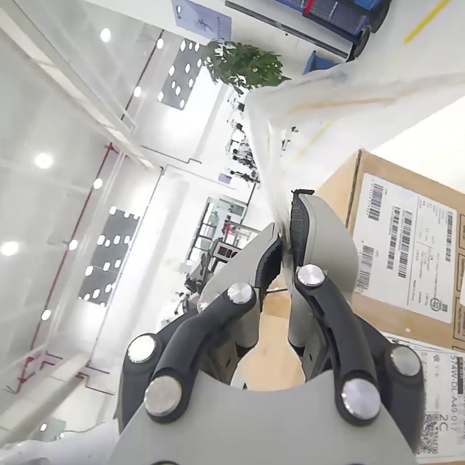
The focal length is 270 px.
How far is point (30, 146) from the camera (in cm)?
377.8
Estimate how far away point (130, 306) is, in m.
5.24
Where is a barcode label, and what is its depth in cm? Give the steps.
Position in the image: (395, 210)
Endpoints: (390, 269), (397, 207)
Apparent size = √((397 - 390)² + (269 - 207)²) = 62 px
Actual size ≈ 5.1 cm
Distance from the camera = focal length × actual size / apparent size = 270 × 5.1 / 62 = 22.2 cm
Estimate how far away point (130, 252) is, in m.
5.40
